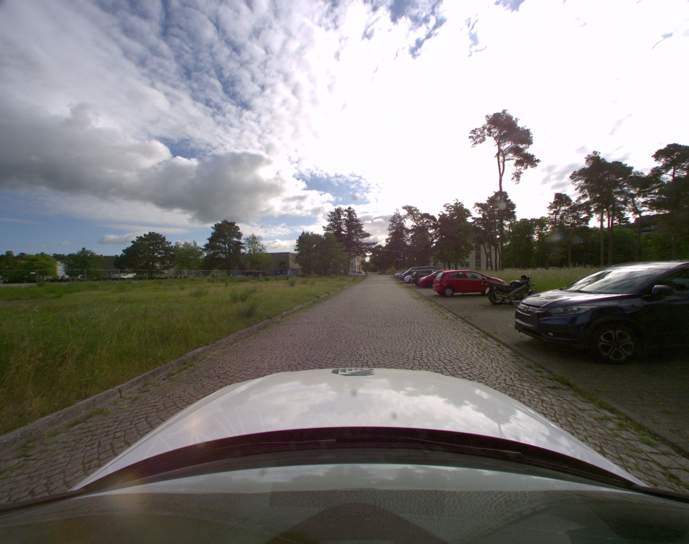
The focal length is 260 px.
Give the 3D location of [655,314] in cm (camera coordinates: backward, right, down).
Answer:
(-400, 475, 68)

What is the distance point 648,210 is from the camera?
50.0 m

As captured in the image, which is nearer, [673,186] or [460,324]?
[460,324]

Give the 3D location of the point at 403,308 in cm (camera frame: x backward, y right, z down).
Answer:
(-972, 205, 143)

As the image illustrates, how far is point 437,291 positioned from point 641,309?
35.1 feet

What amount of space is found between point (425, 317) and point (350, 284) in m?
22.2

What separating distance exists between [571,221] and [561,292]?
83680 millimetres

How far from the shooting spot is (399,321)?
24.4ft

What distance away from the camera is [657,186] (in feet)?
141

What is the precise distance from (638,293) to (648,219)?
7566cm

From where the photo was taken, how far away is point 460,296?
14.5m

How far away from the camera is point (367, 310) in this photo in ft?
31.2

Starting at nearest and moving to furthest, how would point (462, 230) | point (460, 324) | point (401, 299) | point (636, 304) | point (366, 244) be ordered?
point (636, 304), point (460, 324), point (401, 299), point (462, 230), point (366, 244)

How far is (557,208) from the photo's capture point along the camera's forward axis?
230ft

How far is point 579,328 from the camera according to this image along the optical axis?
4.14 m

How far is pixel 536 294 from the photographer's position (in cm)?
522

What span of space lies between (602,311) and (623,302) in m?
0.38

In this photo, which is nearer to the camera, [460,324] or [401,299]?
[460,324]

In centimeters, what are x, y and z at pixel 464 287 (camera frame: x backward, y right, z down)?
(-1426, 637, 94)

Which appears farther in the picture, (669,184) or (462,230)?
(462,230)

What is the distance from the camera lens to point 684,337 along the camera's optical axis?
4.00 meters

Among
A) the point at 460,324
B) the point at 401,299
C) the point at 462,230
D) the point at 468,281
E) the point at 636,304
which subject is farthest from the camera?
the point at 462,230

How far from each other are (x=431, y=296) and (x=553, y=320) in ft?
32.9
